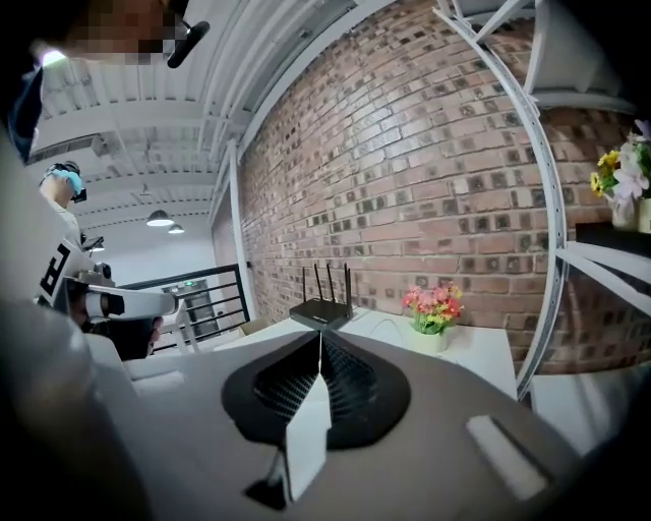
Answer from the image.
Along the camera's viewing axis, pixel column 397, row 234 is 52.2cm out.
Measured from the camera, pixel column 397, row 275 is 54.2cm away.
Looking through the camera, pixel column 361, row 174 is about 58.1cm away.
